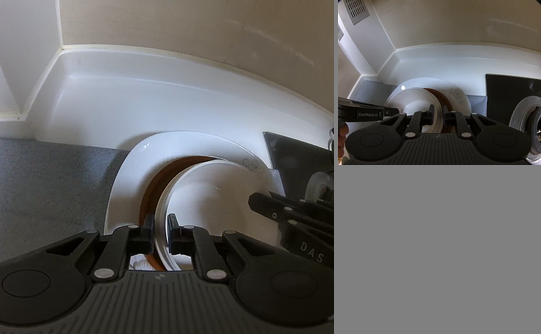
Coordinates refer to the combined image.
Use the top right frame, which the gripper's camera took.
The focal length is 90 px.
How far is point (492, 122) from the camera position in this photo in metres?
0.069

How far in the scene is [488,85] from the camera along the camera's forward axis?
228 mm

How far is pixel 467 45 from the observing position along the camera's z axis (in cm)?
27.5

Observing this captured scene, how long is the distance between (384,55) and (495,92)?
15.98 inches

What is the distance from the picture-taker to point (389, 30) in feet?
0.956

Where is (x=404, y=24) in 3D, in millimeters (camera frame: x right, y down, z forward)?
(-118, -212, 265)

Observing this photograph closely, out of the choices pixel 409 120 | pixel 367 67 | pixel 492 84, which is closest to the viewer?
pixel 409 120

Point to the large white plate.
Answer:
[456, 92]

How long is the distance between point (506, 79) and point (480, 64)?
99mm

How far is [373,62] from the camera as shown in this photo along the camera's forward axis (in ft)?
0.917

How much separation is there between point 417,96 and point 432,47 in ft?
0.690

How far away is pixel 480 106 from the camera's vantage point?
193 mm

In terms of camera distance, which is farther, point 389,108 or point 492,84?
point 492,84

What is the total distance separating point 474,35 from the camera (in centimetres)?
25.0

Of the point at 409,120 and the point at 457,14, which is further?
the point at 457,14

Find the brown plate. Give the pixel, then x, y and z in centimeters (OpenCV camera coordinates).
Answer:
(445, 100), at (1.5, 3.4, 20.4)

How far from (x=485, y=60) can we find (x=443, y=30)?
171mm

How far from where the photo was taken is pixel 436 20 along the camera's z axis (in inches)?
9.52

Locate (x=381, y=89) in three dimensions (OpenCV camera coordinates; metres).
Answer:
(-0.212, 0.016, 0.301)

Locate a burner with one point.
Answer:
(528, 121)
